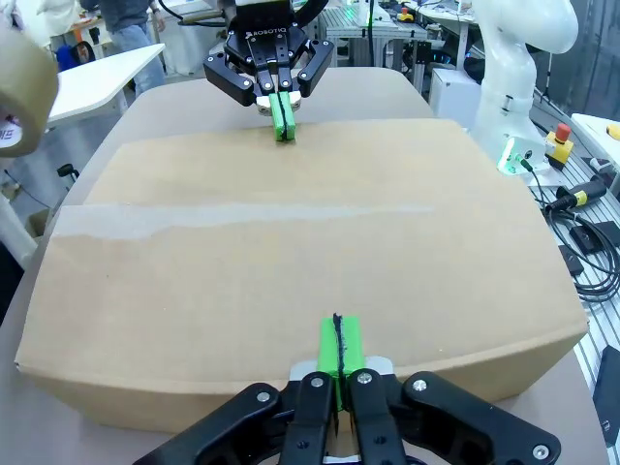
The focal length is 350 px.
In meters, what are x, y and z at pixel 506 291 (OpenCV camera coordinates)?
(0.117, 0.032, 0.182)

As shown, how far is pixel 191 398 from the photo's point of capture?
0.154 meters

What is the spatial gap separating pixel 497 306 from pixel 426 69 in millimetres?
2268

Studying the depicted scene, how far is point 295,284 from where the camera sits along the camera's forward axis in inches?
7.48

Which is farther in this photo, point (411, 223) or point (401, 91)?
point (401, 91)

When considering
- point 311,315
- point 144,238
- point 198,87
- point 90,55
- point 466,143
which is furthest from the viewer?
point 90,55

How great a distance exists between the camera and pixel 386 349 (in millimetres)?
163

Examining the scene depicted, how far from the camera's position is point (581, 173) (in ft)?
2.231

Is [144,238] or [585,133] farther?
[585,133]

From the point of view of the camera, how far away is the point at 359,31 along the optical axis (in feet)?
5.739

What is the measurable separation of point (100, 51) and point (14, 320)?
157.77 inches

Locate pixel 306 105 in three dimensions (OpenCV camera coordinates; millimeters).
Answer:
(-1, -232, 592)

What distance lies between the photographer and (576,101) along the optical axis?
7.996ft

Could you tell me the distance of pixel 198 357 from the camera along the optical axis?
16.1cm

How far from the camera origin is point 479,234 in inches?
8.32

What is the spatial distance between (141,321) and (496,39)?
0.716 m

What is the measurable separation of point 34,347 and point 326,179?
9.04 inches

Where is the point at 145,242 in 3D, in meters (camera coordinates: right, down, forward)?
(-0.106, 0.004, 0.214)

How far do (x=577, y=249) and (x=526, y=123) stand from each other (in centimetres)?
27.8

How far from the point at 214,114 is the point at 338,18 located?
174.1cm

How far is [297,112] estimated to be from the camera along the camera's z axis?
1.874ft

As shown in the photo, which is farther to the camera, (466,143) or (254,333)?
(466,143)

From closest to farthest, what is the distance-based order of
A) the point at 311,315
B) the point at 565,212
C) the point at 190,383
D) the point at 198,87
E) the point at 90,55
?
the point at 190,383
the point at 311,315
the point at 565,212
the point at 198,87
the point at 90,55
